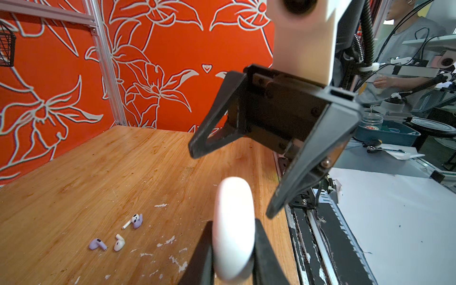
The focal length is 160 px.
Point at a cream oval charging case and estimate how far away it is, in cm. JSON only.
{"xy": [233, 226], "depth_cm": 6.9}
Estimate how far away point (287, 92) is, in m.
0.129
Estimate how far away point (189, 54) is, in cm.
65.5
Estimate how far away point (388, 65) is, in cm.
58.0
